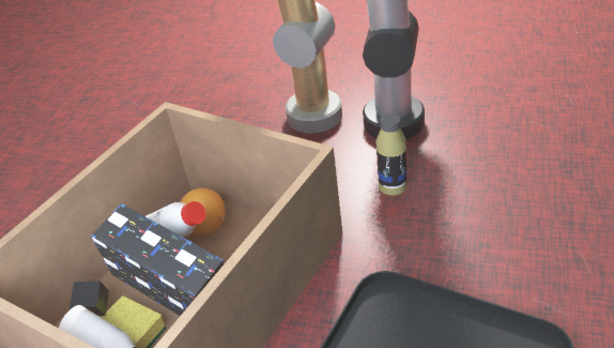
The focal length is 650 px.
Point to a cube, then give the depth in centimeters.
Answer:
(90, 297), 84.5 centimeters

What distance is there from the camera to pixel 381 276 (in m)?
0.898

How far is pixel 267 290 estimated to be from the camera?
2.670 feet

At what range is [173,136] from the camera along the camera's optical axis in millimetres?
1027

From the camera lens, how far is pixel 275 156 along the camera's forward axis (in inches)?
36.58

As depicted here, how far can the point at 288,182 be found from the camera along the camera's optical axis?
95.1 centimetres

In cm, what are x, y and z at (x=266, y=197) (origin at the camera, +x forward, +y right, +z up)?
(100.2, -6.2, -3.6)

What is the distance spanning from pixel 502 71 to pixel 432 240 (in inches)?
18.90

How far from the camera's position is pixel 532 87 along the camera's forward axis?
1.220 meters

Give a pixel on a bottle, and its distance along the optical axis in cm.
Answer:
(392, 155), 98.4 cm

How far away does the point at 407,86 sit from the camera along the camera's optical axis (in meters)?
1.101

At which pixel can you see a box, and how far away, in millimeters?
(154,259), 762 millimeters

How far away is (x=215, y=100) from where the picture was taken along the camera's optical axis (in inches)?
51.56

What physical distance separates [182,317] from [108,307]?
286mm

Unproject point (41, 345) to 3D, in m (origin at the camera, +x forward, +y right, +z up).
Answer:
(0.717, -0.296, -0.190)

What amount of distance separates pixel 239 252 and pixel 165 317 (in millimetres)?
221

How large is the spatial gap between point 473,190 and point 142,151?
1.696 feet
